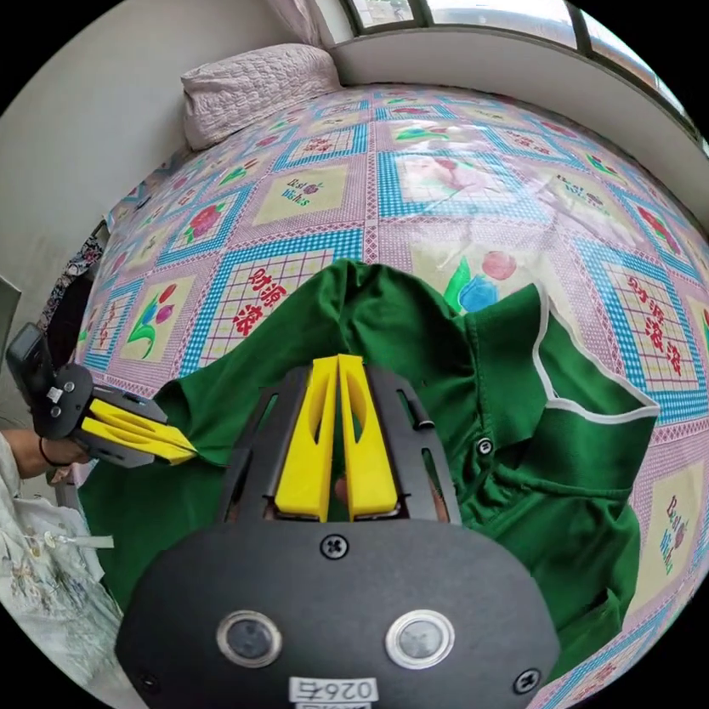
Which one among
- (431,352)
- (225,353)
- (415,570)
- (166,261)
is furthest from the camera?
(166,261)

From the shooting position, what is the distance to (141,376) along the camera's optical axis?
31.9 cm

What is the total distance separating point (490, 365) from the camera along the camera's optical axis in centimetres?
19.4

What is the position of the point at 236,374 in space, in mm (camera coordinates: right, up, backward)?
(-138, -23, -257)

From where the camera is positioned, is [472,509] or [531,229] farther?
[531,229]

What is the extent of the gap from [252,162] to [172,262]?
0.457 m

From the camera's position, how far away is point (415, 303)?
0.246 m

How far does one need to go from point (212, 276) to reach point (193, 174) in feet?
3.501

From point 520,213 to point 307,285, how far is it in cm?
34.2

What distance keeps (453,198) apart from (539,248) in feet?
0.512

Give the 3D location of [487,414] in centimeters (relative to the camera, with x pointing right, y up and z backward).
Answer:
(11.6, -5.0, -18.5)

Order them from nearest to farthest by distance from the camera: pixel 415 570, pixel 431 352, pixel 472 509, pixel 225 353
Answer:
1. pixel 415 570
2. pixel 472 509
3. pixel 431 352
4. pixel 225 353

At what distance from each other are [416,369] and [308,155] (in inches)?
25.71

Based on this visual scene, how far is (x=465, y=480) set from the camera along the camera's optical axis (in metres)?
0.173

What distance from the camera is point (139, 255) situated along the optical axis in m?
0.565

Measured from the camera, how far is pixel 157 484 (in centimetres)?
21.7

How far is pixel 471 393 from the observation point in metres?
0.191

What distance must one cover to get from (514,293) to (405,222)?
0.199 metres

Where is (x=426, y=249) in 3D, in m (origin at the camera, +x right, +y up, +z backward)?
(0.094, 0.136, -0.287)

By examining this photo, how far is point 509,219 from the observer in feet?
0.921

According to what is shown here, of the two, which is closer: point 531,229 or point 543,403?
point 543,403

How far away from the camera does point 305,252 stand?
33.4 cm
